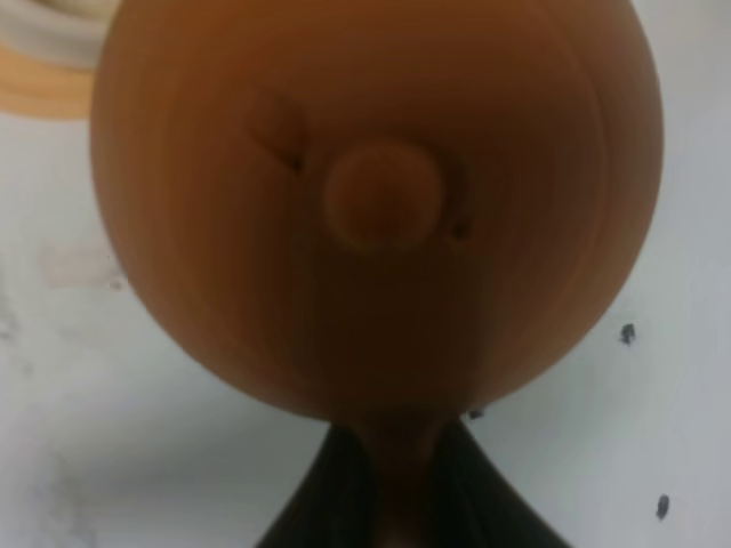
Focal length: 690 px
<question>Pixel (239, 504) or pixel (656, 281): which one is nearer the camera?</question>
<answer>pixel (239, 504)</answer>
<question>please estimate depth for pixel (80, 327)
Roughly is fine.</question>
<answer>6 inches</answer>
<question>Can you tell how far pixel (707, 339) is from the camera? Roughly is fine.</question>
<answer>11 inches</answer>
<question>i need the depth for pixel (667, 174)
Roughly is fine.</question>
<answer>10 inches</answer>
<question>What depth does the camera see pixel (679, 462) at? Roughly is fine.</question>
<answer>11 inches</answer>
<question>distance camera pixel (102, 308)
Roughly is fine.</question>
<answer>6 inches</answer>
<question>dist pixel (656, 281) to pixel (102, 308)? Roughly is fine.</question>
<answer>8 inches</answer>
